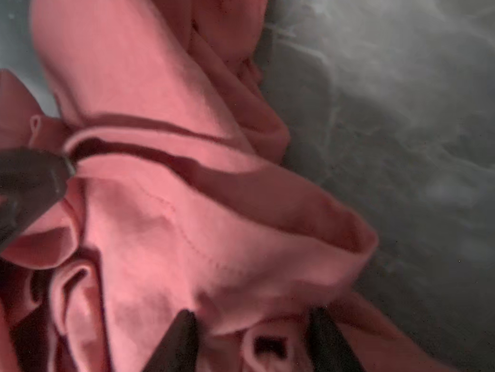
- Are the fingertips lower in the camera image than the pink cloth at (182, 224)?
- Yes
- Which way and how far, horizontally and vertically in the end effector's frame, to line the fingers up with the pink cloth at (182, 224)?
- 1.8 cm left / 2.6 cm up
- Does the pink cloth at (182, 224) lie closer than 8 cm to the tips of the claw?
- Yes
